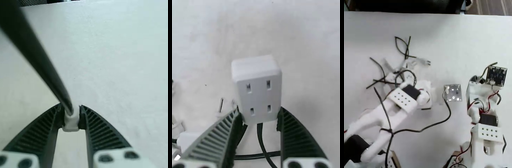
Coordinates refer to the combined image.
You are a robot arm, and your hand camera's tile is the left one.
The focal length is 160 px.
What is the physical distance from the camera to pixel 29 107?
0.22 metres

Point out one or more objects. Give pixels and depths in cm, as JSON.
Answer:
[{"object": "small white plug", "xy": [71, 122], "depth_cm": 12.1}]

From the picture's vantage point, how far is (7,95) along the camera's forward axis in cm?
23.1

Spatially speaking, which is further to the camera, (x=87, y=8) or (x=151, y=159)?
(x=87, y=8)

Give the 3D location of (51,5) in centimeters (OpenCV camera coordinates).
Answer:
(-7.3, -17.4, 34.8)

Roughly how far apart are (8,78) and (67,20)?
6.58 inches

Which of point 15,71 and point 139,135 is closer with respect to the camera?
point 139,135

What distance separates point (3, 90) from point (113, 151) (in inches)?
8.22

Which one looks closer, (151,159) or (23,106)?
(151,159)

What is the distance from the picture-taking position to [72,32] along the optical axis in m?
0.30

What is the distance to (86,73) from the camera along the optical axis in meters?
0.25

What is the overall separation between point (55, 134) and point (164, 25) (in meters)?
0.31

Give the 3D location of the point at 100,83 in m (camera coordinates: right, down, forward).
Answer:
(0.025, -0.001, 0.245)

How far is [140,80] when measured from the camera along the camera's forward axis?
249mm

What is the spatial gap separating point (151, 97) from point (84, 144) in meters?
0.12

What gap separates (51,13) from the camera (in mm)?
334

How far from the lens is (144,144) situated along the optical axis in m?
0.20

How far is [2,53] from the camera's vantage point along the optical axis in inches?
10.81
